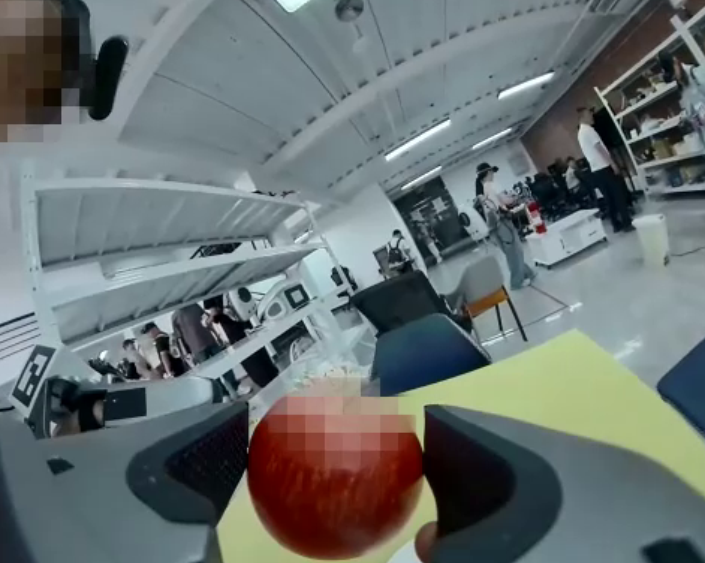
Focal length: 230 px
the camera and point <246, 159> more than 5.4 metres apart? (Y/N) N.
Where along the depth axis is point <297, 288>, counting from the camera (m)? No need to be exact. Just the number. 1.65
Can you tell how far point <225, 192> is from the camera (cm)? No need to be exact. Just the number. 119
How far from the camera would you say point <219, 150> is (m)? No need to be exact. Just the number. 2.06
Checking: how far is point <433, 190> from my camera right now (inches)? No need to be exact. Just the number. 205
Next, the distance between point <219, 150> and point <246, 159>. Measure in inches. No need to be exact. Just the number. 17
